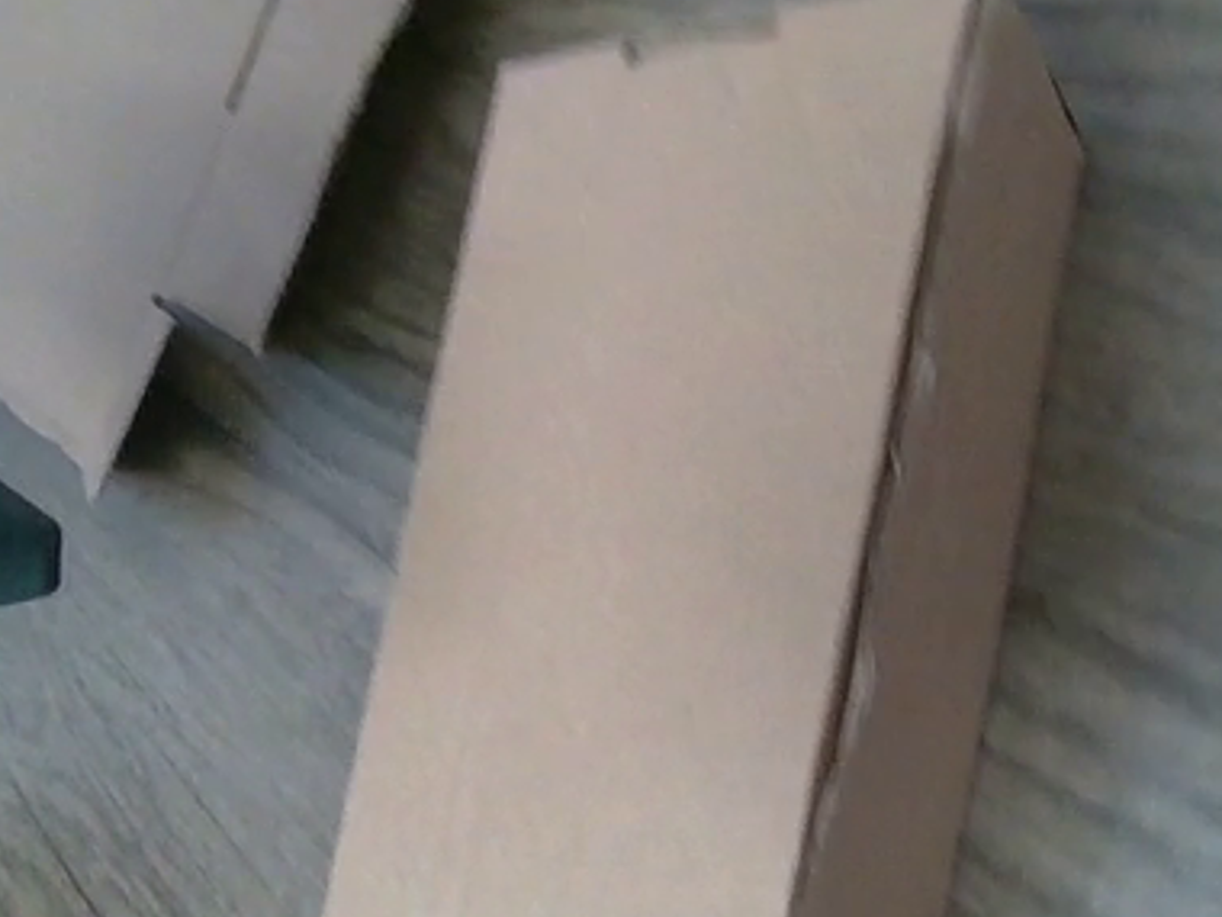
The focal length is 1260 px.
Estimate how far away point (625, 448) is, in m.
0.196
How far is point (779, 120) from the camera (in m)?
0.187
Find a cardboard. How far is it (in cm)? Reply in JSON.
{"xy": [660, 786], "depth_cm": 18.1}
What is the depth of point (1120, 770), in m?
0.191
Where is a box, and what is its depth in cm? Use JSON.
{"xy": [94, 78], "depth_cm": 44.2}
